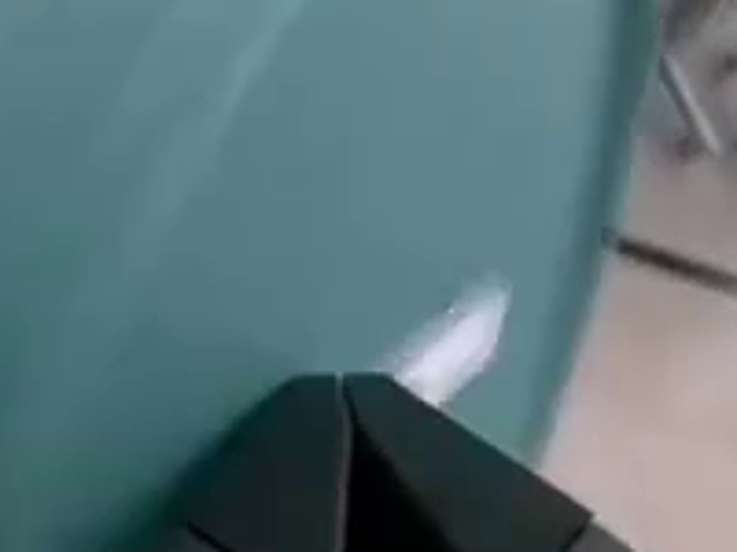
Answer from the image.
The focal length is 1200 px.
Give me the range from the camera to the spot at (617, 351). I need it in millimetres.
About 2328 mm.
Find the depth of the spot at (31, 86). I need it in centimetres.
7.4 cm, roughly.
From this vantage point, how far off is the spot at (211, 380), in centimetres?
The camera is 9.8 cm from the spot at (211, 380).
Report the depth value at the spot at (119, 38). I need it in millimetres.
77 mm.
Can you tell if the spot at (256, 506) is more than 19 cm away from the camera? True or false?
false
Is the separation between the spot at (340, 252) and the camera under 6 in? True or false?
true
